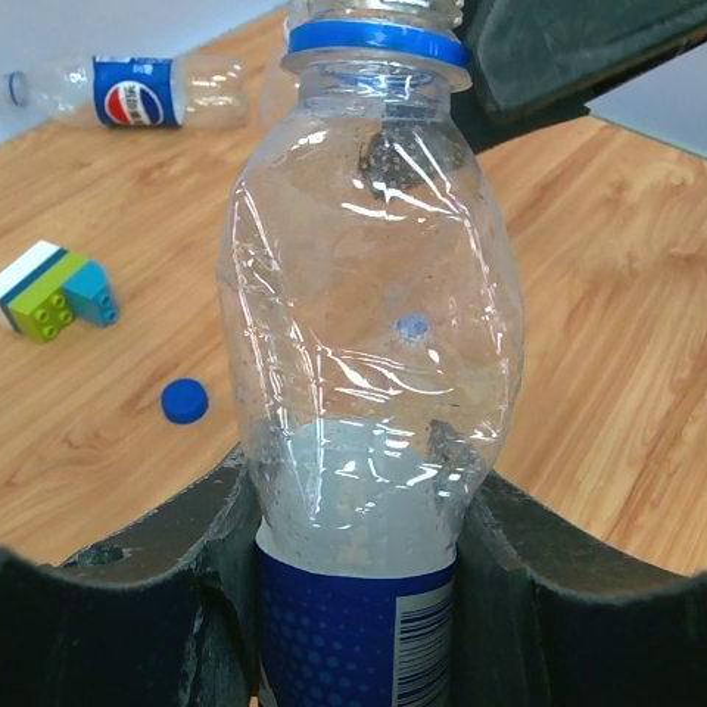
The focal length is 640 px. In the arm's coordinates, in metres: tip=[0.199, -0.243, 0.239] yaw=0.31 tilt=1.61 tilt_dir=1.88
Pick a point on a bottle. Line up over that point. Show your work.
Bottle: pixel (368, 273)
Where the gripper would land: (358, 433)
Error right in the picture ~ 0.001 m
Error up in the picture ~ -0.014 m (measured in the arm's xy plane; from this camera angle, the point appears above the landing spot)
Picture right, in the arm's axes = (cos(yaw), sin(yaw)) = (cos(0.31), sin(0.31)) = (0.952, 0.305)
Picture up, in the arm's axes = (-sin(yaw), cos(yaw)) = (-0.305, 0.952)
Move = error right * picture right + error up * picture up = 0.001 * (0.952, 0.305) + (-0.014) * (-0.305, 0.952) = (0.005, -0.013) m
Goal = tip + move = (0.199, -0.243) + (0.005, -0.013) = (0.204, -0.256) m
Distance to move = sqrt(0.005**2 + (-0.013)**2) = 0.014 m
Lined up already (within 0.02 m)? 0.014 < 0.02, so yes
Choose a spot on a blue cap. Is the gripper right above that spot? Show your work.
Blue cap: pixel (186, 404)
Where the gripper would land: (358, 433)
Error right in the picture ~ -0.114 m
Error up in the picture ~ 0.167 m
Picture right, in the arm's axes = (cos(yaw), sin(yaw)) = (cos(0.31), sin(0.31)) = (0.952, 0.305)
Picture up, in the arm's axes = (-sin(yaw), cos(yaw)) = (-0.305, 0.952)
Move = error right * picture right + error up * picture up = -0.114 * (0.952, 0.305) + 0.167 * (-0.305, 0.952) = (-0.159, 0.124) m
Goal = tip + move = (0.199, -0.243) + (-0.159, 0.124) = (0.040, -0.119) m
Distance to move = sqrt((-0.159)**2 + 0.124**2) = 0.202 m
Lined up (within 0.02 m)? 0.202 >= 0.02, so no
